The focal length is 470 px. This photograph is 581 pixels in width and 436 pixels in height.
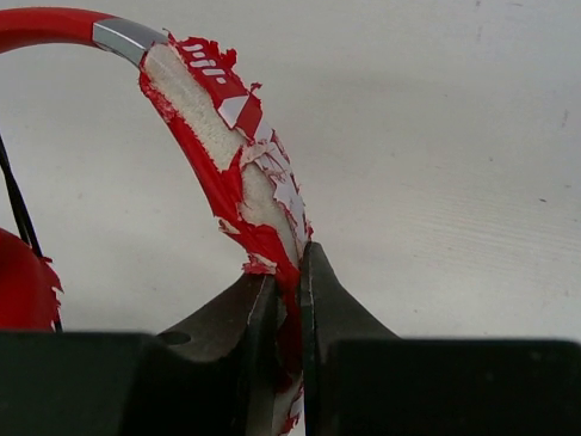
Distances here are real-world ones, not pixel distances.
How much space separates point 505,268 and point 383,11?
257 millimetres

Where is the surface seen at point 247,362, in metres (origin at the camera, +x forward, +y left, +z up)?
(0.079, 0.007, -0.024)

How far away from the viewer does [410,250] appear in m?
0.39

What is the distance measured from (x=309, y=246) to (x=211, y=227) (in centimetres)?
34.8

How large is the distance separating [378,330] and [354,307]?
11mm

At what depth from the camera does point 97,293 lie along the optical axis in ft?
1.64

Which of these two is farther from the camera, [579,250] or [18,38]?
[579,250]

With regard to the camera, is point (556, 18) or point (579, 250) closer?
point (579, 250)

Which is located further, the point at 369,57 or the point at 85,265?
the point at 85,265

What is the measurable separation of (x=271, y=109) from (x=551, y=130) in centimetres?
25.1

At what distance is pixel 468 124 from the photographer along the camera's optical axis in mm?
388

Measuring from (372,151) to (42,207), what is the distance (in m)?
0.38

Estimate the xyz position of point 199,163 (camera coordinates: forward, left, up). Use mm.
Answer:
(110, 21, 13)

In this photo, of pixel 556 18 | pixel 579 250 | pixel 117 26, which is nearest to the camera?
pixel 117 26

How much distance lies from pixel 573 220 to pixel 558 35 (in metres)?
0.16

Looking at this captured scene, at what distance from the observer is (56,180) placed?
1.781 feet

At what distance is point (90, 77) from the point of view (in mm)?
547

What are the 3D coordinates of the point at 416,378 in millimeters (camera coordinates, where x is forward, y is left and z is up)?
(34, -9, -12)

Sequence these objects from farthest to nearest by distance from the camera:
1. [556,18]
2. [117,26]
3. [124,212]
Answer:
[124,212] → [556,18] → [117,26]

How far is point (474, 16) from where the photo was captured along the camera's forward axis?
398mm

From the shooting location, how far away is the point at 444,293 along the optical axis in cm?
37.8

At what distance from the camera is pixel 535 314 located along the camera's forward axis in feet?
1.15

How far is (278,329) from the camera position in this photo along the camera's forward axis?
114mm
